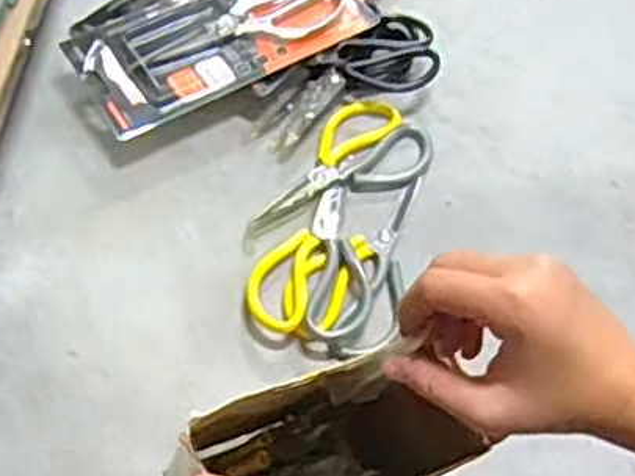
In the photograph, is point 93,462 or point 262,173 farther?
point 262,173

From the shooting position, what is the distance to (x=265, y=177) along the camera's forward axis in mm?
835

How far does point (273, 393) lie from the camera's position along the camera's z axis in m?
0.475

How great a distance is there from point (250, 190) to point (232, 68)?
11.9cm

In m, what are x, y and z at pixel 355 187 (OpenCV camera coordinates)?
(0.034, -0.047, 0.836)

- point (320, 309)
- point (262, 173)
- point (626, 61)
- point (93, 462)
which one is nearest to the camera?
point (93, 462)

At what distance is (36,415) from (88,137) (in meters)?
0.282

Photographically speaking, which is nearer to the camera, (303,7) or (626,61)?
(303,7)

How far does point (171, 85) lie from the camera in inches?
32.62

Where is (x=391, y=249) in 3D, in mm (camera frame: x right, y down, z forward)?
(63, 10, 803)

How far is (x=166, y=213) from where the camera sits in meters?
0.808

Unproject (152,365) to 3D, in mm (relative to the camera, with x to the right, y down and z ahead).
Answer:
(-131, 102, 721)

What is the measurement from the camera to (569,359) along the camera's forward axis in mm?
373

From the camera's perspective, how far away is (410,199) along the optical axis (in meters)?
0.837

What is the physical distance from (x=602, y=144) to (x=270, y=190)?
332 mm

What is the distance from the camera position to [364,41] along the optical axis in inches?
35.69

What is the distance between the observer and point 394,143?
0.873 meters

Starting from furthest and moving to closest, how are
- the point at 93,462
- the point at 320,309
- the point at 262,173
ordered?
1. the point at 262,173
2. the point at 320,309
3. the point at 93,462

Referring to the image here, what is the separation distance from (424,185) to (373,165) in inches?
1.94

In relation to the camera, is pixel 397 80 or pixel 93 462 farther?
pixel 397 80

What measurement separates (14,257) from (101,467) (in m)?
0.200

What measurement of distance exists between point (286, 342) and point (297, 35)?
1.015 ft

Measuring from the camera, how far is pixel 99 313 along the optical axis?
738 millimetres
